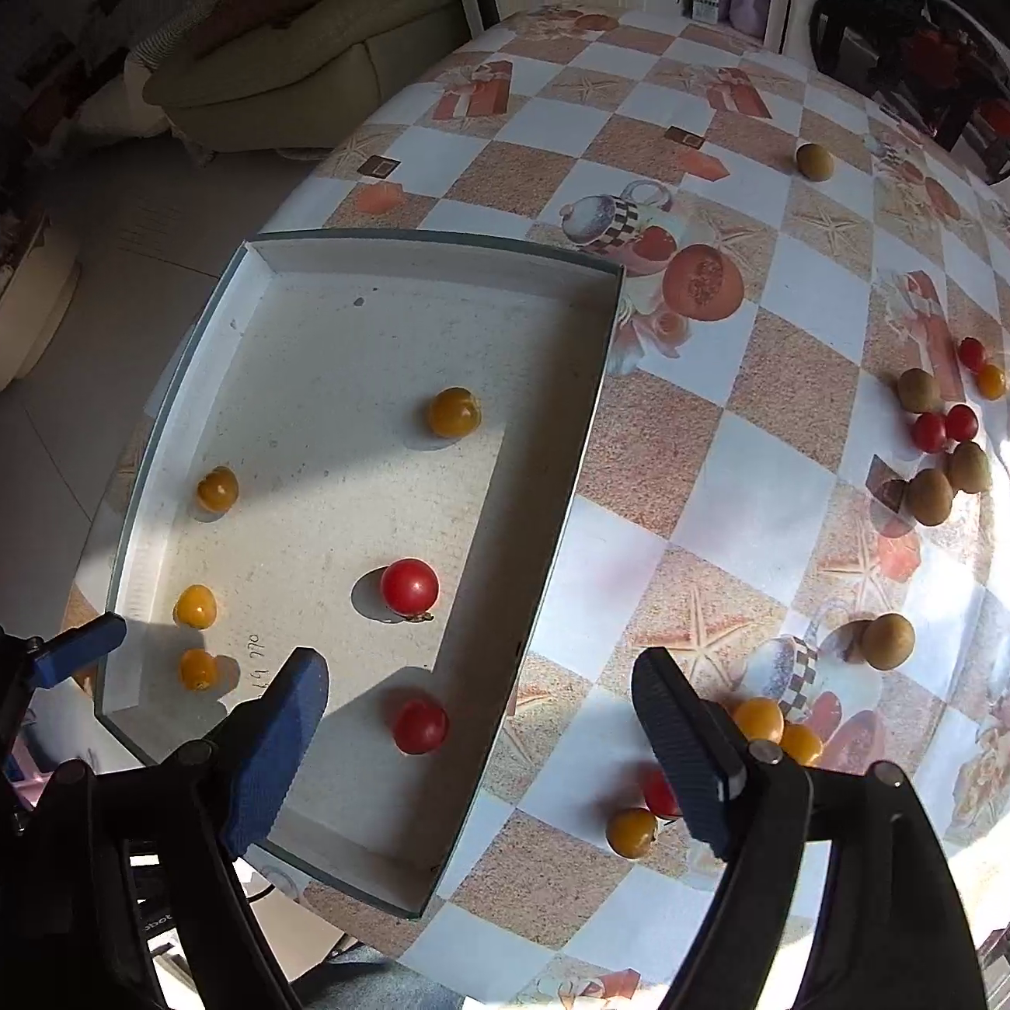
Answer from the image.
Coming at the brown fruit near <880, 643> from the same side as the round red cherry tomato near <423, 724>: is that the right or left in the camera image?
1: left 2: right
1
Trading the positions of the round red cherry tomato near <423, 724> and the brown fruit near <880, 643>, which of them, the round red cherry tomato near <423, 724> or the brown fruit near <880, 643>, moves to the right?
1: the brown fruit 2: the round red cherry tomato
2
